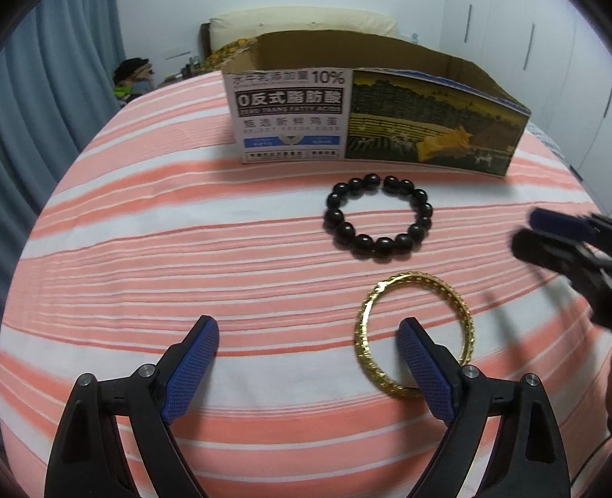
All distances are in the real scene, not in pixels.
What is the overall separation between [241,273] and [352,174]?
0.114 meters

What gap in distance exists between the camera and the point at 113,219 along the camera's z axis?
16.3cm

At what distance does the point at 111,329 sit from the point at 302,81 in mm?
202

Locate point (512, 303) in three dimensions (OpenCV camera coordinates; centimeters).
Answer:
(13.8, 3.5, 11.7)

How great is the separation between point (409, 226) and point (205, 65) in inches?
82.70

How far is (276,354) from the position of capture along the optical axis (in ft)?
0.355

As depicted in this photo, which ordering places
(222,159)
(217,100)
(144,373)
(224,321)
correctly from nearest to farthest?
(144,373) → (224,321) → (222,159) → (217,100)

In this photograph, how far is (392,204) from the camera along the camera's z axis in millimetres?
166

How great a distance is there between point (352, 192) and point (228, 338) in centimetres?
12.4

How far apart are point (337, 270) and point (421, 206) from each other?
0.256 ft

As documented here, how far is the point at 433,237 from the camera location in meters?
0.149

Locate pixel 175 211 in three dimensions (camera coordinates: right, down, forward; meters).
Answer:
(-0.098, -0.028, 0.164)

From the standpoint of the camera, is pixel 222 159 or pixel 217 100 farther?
pixel 217 100

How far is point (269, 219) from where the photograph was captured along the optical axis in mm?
158

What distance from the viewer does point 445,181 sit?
0.607 ft

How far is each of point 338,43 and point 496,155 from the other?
0.800 feet

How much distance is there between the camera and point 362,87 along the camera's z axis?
14.1cm

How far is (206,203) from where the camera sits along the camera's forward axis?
6.61 inches

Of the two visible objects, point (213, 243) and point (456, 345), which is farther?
point (213, 243)

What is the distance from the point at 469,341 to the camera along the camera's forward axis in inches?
4.12

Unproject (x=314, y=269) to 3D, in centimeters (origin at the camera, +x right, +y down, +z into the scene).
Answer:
(0.5, 1.1, 13.6)

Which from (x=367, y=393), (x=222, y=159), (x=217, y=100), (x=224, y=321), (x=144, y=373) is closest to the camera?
(x=144, y=373)

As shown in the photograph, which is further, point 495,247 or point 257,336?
point 495,247
